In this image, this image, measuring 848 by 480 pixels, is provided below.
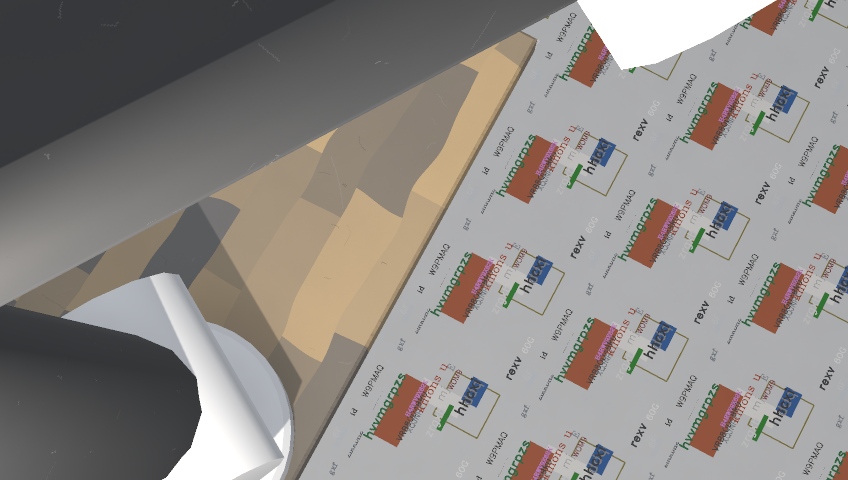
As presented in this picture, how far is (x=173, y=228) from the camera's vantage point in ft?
3.29

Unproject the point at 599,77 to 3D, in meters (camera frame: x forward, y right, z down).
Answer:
(1.993, 0.222, -0.205)

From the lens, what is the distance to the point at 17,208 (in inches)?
13.17

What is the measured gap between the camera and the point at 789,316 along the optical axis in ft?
6.35

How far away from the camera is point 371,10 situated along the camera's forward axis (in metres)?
0.36

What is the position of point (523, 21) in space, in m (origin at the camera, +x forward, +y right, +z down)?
(0.396, 0.025, -0.055)

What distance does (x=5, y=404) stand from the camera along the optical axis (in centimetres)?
52.8

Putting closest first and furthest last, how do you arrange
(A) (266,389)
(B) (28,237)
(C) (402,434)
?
1. (B) (28,237)
2. (A) (266,389)
3. (C) (402,434)

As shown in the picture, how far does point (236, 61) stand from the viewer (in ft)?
1.14

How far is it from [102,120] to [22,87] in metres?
0.02

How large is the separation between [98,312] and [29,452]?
23.9cm

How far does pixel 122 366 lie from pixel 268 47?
0.35 metres

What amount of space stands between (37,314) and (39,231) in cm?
31.2

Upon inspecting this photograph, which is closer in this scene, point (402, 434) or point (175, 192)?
point (175, 192)

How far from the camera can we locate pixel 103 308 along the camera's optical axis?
0.80 metres

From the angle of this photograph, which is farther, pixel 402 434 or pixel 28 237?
pixel 402 434

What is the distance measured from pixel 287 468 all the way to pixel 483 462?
37.66 inches

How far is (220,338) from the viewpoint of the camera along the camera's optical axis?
0.96 m

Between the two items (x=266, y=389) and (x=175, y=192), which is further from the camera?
(x=266, y=389)

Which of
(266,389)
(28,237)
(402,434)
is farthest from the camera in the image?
(402,434)

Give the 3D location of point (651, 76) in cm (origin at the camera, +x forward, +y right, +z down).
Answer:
(199.4, 28.7, -20.7)

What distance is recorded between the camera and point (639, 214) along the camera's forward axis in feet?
6.43
